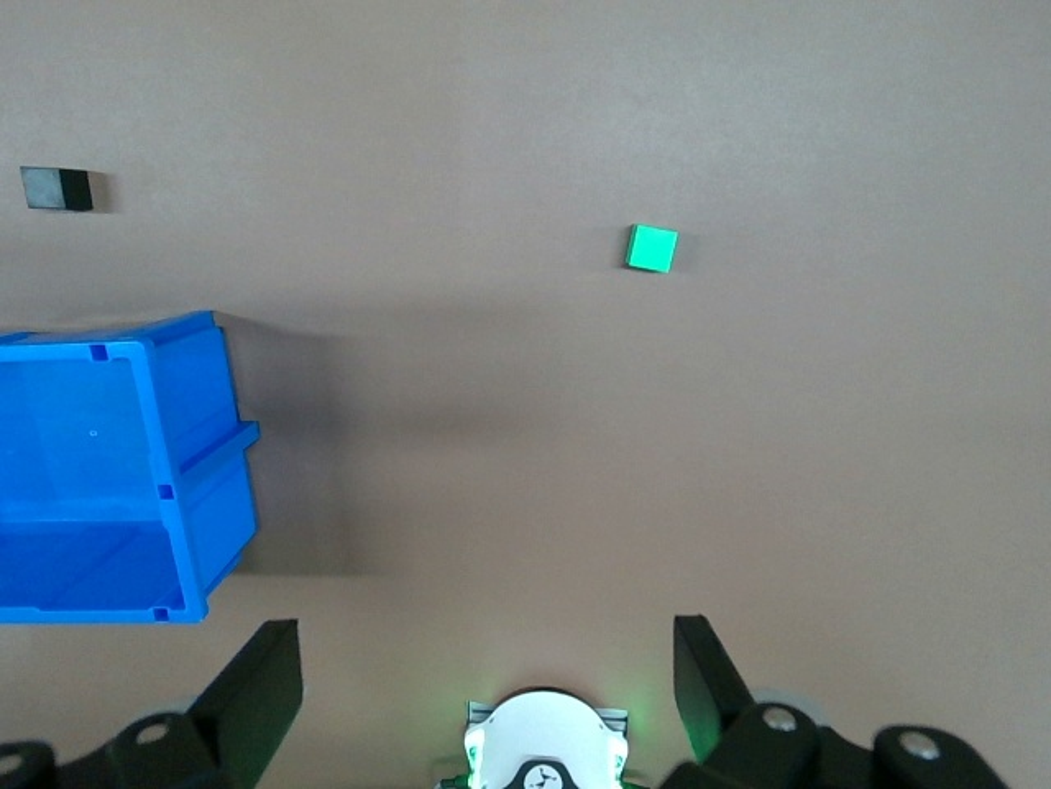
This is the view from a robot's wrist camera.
Not the length, the width: how wide is the small green cube @ (651, 247) in cm? -> roughly 3.8 cm
Please report the distance between the lens and the small green cube @ (651, 247). I need it in cm. -> roughly 54.9 cm
Distance of the matte black cube @ (59, 189) relative to the small green cube @ (651, 247) in cm? -> roughly 52.3 cm
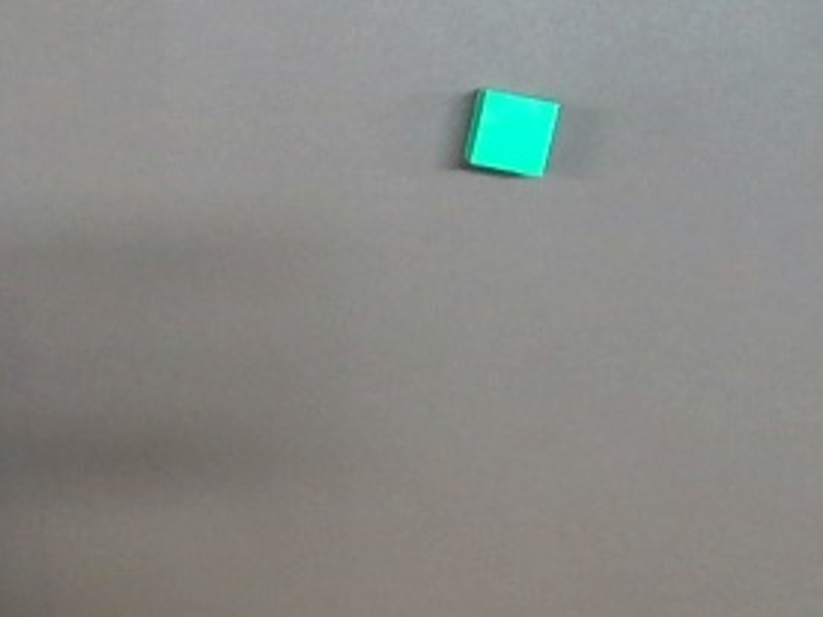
Please report the distance between the lens and the small green cube. I need it in cm. -> roughly 54.5 cm
